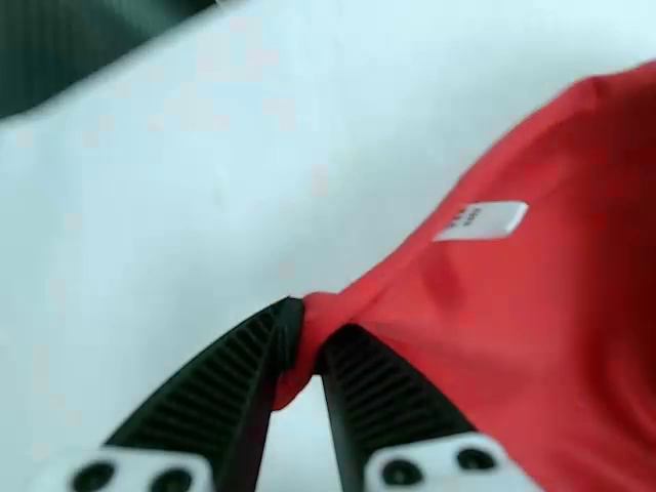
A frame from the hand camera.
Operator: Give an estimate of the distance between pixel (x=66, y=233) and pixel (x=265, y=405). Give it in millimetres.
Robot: 361 millimetres
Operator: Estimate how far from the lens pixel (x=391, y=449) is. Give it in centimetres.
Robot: 8.1 centimetres
